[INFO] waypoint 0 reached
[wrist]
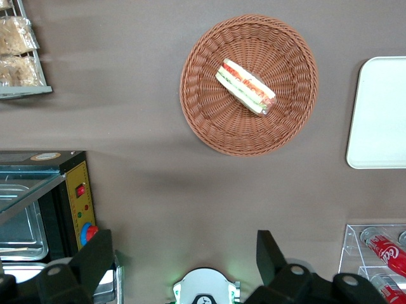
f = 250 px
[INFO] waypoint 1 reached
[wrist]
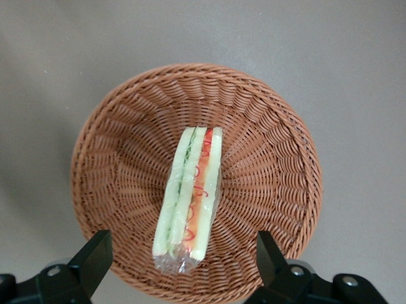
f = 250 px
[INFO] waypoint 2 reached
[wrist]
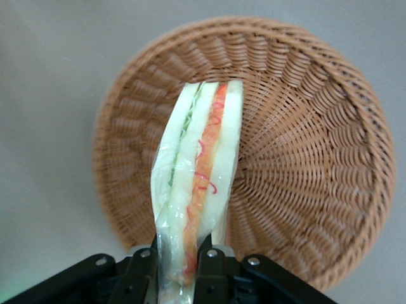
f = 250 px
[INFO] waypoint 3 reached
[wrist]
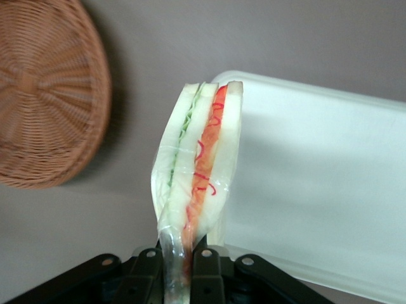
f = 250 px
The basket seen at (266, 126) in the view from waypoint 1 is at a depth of 29 centimetres.
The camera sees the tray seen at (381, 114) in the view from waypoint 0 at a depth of 59 centimetres.
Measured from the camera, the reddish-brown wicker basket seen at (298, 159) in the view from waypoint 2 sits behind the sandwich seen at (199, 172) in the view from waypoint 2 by 11 centimetres.
